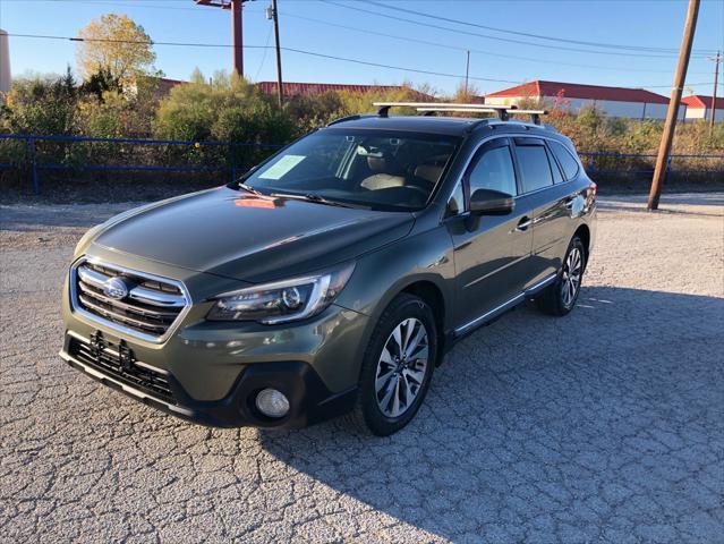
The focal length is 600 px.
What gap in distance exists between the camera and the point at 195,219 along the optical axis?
11.9 ft

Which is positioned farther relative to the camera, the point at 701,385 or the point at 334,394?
the point at 701,385

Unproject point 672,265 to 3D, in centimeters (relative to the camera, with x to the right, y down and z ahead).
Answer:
(441, -9, 855)

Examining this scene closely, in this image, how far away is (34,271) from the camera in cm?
654

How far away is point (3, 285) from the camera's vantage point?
19.7 feet

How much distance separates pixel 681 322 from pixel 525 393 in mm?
2759

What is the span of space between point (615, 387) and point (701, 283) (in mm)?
4049

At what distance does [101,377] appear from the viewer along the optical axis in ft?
10.4

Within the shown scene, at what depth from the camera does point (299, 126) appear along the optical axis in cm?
1588

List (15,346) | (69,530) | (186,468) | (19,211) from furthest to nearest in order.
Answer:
(19,211) → (15,346) → (186,468) → (69,530)

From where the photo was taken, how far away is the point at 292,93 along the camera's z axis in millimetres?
36156

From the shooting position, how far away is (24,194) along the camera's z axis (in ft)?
38.6

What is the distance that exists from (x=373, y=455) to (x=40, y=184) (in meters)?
11.4

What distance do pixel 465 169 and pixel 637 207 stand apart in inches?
498

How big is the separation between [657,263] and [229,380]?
7.57m

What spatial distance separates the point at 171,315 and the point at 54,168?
11.0 meters

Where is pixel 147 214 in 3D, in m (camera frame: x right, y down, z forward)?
(-1.35, -0.36, 3.79)

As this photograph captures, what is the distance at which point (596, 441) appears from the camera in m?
3.65

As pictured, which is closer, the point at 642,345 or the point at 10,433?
the point at 10,433

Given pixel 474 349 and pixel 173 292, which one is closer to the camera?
pixel 173 292

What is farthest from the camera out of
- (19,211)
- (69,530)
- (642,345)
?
(19,211)

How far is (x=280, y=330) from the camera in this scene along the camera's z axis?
9.36 ft

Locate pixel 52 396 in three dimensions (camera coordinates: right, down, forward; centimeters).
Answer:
(-194, 78, 378)
